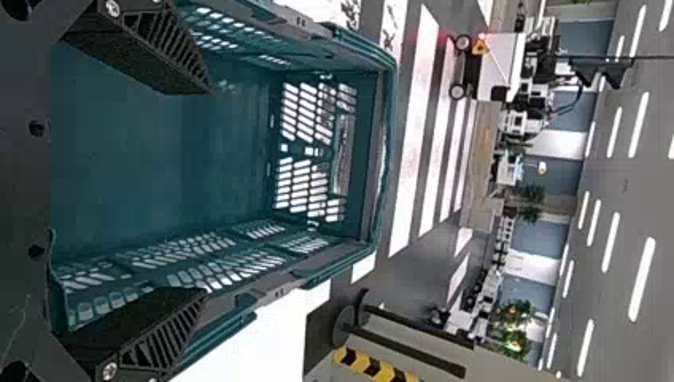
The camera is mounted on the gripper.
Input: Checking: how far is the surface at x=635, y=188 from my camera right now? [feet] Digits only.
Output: 20.0
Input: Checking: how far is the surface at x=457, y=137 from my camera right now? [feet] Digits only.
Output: 16.1
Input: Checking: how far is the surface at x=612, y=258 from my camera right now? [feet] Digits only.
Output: 21.7
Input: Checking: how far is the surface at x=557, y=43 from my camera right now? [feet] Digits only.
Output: 25.9
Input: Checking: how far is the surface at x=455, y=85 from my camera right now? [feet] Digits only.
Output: 13.8
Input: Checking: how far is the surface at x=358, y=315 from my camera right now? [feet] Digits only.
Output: 9.0
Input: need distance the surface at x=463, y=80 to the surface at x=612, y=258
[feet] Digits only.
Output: 17.3
